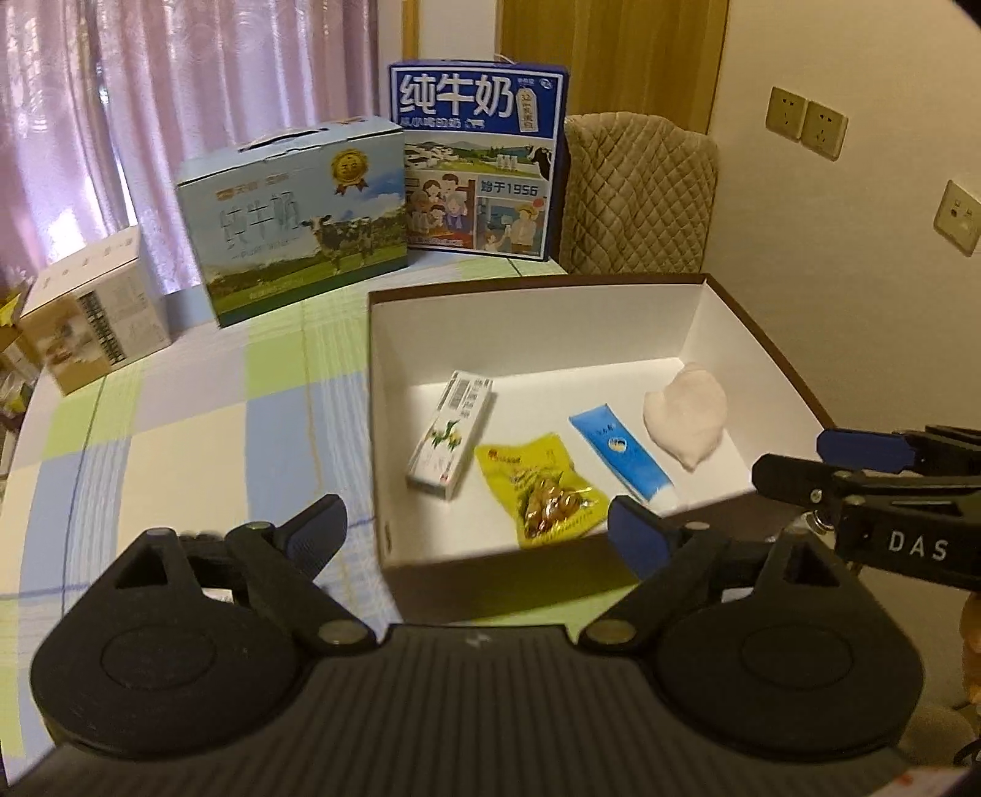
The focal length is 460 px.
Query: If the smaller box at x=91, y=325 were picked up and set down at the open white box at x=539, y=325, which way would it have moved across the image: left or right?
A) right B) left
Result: A
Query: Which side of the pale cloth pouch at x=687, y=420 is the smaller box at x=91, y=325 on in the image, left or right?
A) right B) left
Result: B
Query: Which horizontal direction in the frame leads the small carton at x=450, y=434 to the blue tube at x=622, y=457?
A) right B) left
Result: A
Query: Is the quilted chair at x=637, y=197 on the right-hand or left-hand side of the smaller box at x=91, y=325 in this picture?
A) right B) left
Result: A
